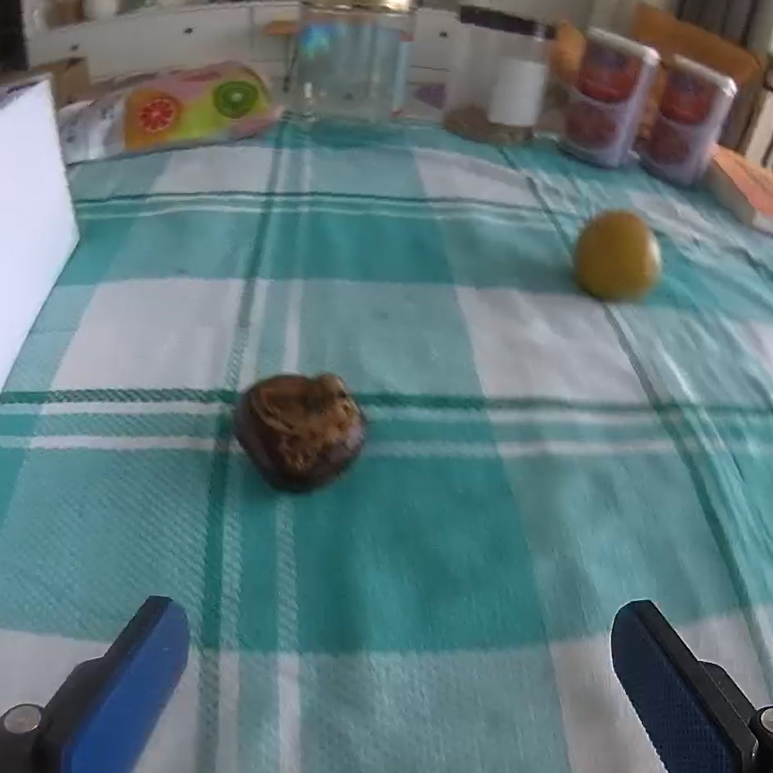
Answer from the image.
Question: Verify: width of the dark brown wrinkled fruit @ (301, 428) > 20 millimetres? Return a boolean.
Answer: true

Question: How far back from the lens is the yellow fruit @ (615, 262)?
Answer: approximately 253 millimetres

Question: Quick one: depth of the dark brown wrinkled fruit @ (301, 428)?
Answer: approximately 166 millimetres

